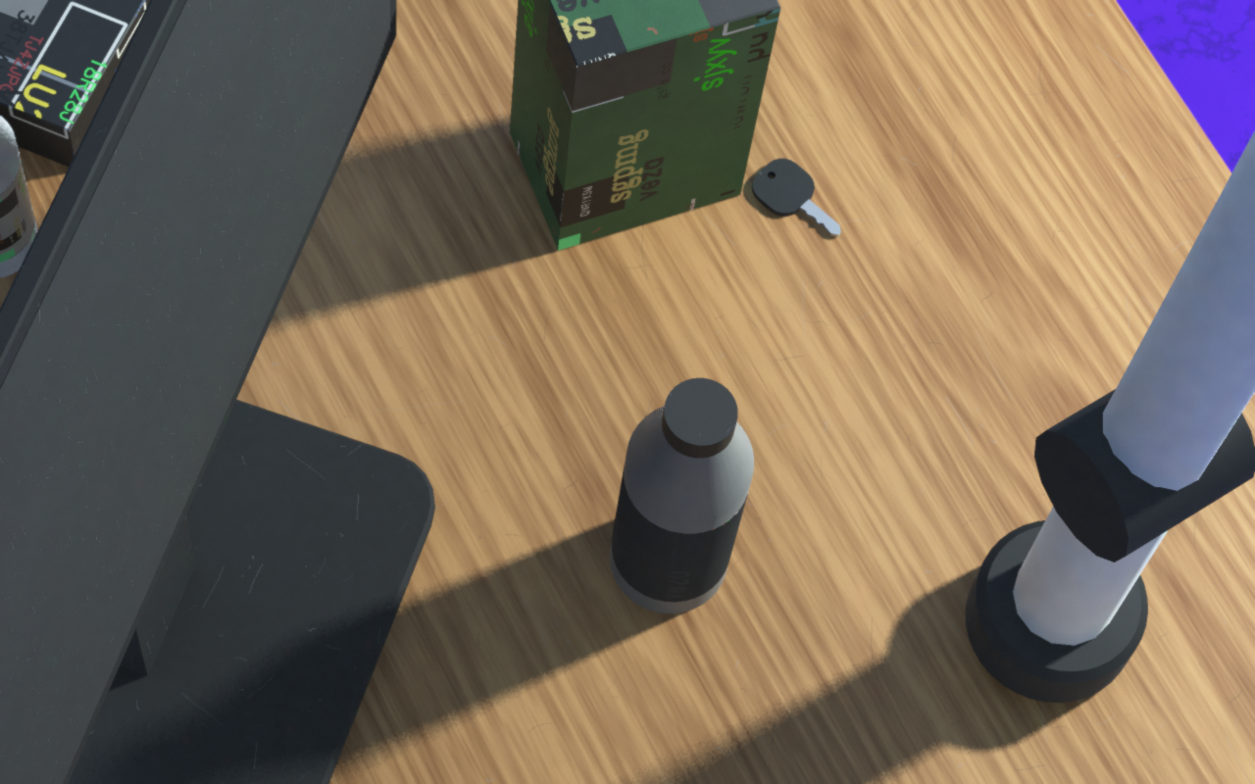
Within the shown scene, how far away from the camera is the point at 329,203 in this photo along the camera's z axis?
4.544ft

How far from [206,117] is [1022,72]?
1.822 ft

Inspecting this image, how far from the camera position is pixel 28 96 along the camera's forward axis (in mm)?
1354

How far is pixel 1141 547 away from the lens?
117.7 centimetres

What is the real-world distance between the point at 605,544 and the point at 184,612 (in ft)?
0.63

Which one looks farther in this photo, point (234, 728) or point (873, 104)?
point (873, 104)

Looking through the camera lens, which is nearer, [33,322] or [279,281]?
[33,322]

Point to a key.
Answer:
[790,193]

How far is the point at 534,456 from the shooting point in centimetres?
133.8

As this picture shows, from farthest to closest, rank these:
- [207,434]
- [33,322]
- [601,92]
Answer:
[601,92], [207,434], [33,322]

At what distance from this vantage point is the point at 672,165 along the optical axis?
1345 mm

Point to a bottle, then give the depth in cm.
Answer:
(681,499), 120.1 cm

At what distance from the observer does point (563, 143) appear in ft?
4.26

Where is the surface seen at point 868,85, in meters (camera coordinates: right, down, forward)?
(0.118, -0.151, 1.433)

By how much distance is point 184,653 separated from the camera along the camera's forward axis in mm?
1276

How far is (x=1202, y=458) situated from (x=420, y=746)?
0.38m

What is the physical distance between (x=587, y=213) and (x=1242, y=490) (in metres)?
0.33

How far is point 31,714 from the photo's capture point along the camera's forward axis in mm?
1046

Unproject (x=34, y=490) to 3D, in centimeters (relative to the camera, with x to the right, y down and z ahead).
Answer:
(-19.3, 3.2, 95.0)
